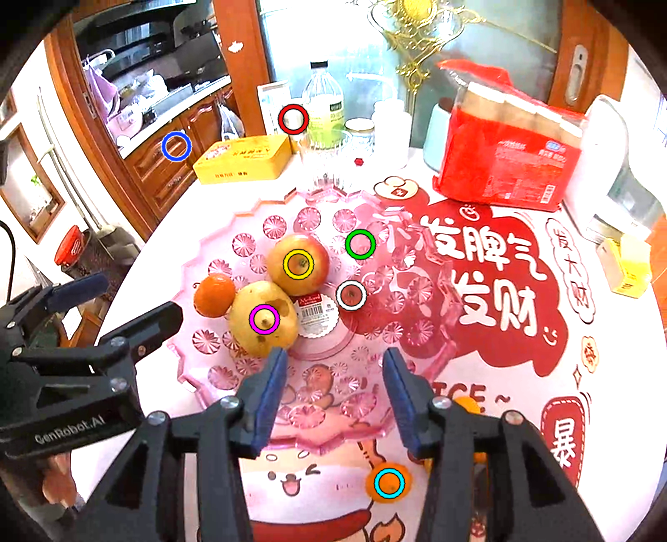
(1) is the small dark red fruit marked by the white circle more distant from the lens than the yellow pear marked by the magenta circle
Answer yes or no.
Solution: Yes.
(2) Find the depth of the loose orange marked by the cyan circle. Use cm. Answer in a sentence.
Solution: The camera sees the loose orange marked by the cyan circle at a depth of 15.9 centimetres.
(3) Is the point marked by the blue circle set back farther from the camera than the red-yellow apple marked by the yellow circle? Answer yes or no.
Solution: Yes.
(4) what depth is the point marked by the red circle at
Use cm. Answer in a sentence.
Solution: By my estimate, the point marked by the red circle is 40.4 centimetres from the camera.
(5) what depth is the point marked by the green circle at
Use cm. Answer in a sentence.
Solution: The picture puts the point marked by the green circle at a depth of 29.1 centimetres.
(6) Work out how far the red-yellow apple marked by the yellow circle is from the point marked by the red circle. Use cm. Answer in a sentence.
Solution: Between the red-yellow apple marked by the yellow circle and the point marked by the red circle, the distance is 33.5 centimetres.
